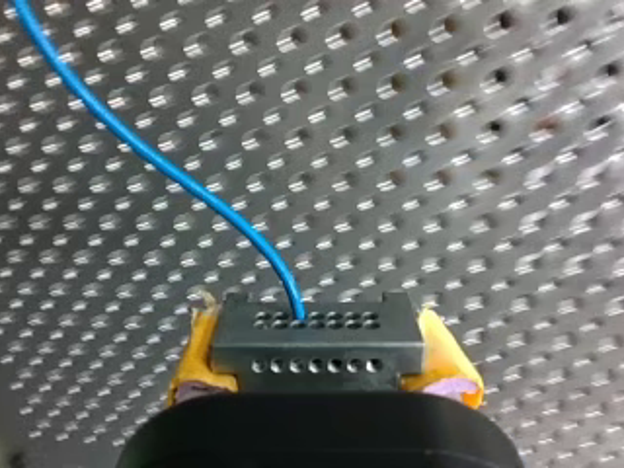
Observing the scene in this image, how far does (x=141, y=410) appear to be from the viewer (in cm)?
35.1

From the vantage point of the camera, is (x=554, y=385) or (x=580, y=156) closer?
(x=580, y=156)

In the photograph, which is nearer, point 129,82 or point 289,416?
point 289,416

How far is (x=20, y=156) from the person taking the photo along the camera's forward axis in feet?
0.946

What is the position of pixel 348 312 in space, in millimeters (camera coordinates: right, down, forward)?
(7, 16, 121)

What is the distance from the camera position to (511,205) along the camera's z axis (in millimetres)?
252

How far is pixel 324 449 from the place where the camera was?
7.7 centimetres

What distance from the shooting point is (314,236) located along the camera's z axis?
0.908 ft

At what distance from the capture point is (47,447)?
1.260ft

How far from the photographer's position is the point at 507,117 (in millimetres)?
236

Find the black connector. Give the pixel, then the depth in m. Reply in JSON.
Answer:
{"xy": [316, 350], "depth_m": 0.111}

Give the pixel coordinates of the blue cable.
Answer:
[155, 160]

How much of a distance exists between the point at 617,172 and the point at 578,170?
0.015 metres

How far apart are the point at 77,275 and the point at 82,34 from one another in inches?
5.00

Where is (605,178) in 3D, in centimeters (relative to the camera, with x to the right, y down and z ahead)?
(11.8, -2.2, 24.0)

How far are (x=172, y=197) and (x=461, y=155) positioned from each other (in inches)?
5.32

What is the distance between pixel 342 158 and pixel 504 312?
0.346 feet

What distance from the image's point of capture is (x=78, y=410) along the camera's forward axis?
0.361 m
